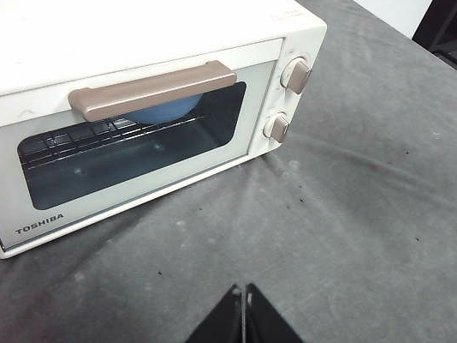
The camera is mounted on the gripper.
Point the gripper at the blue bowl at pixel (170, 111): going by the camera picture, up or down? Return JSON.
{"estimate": "up"}

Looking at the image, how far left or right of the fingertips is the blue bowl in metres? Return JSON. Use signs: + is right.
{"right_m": -0.070}

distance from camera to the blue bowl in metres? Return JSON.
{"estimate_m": 0.363}

